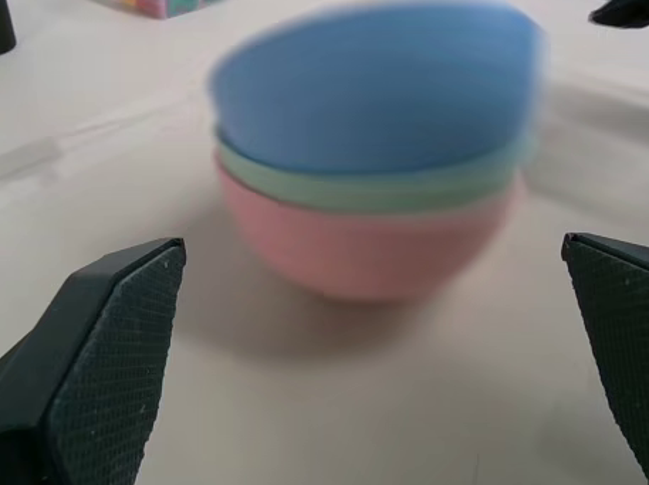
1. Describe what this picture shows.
A slightly blurry stack of nested bowls sits on a pale surface, with blue on top, green in the middle and pink at the bottom. Two dark gripper fingers reach in from the left and right sides. Parts of a few other objects show along the top edge.
2. Calculate the distance from the surface at (626, 332) to the green bowl @ (368, 189). Reply in plain English.
I get 11.2 cm.
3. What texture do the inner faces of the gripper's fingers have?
They have a fine grid of small raised bumps.
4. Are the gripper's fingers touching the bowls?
No, they aren't.
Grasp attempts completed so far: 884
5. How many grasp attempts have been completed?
884 grasp attempts
